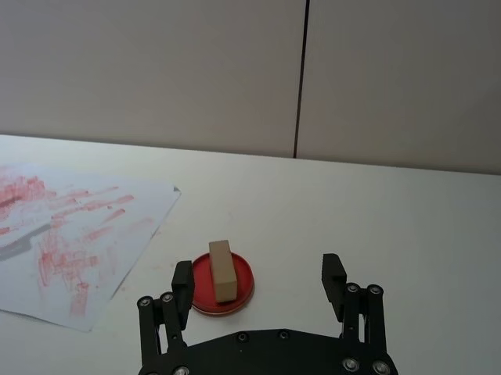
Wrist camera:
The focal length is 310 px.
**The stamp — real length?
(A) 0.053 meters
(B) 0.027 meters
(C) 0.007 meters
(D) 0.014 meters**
(A) 0.053 meters

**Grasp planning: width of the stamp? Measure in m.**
0.019 meters

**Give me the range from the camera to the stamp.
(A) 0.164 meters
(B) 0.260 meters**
(B) 0.260 meters

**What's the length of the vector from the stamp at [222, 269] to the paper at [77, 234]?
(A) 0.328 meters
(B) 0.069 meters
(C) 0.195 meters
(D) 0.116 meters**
(C) 0.195 meters

